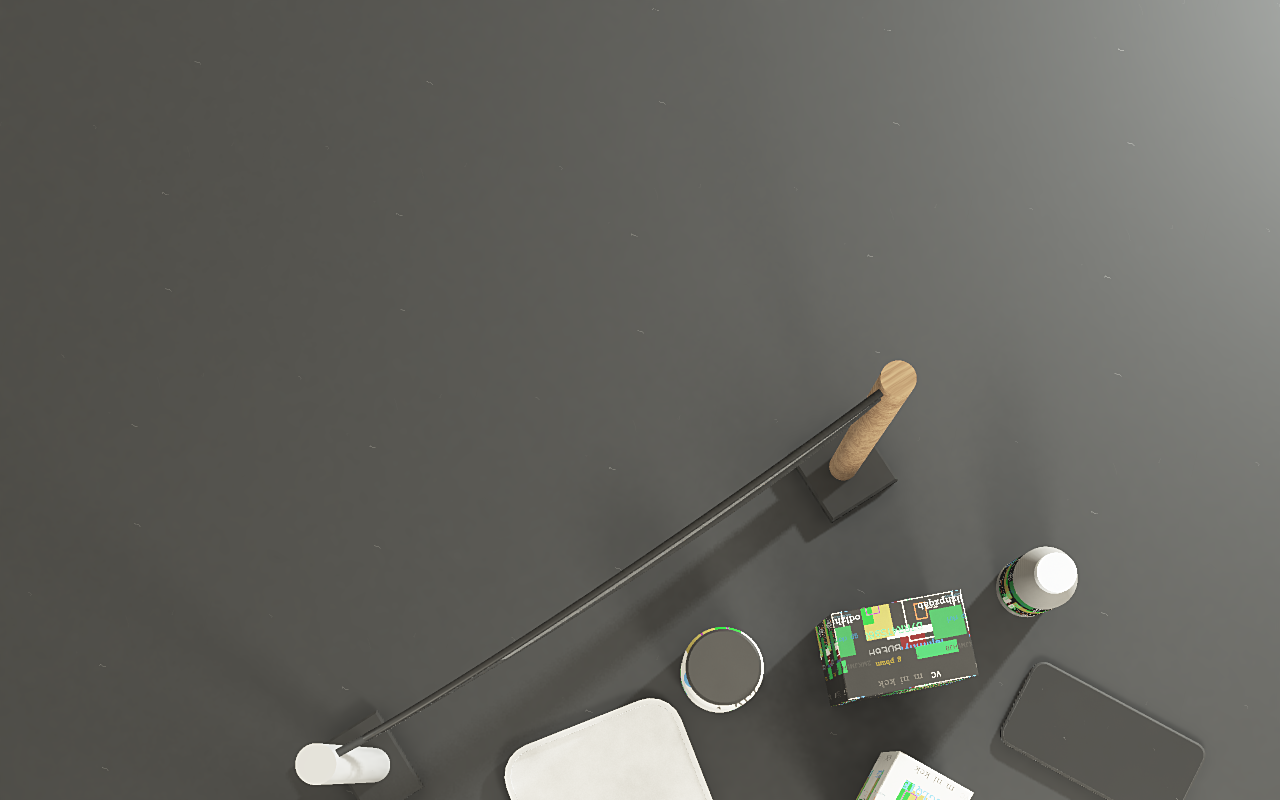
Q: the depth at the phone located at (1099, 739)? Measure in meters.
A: 1.76 m
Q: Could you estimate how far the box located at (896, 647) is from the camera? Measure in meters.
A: 1.62 m
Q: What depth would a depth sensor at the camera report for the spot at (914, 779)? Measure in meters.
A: 1.63 m
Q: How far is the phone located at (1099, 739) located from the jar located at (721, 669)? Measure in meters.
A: 0.33 m
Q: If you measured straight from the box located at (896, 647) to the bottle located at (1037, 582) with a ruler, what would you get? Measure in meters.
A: 0.13 m
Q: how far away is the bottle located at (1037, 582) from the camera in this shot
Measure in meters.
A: 1.66 m
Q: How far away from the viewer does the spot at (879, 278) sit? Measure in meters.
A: 1.83 m
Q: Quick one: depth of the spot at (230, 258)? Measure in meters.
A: 1.84 m
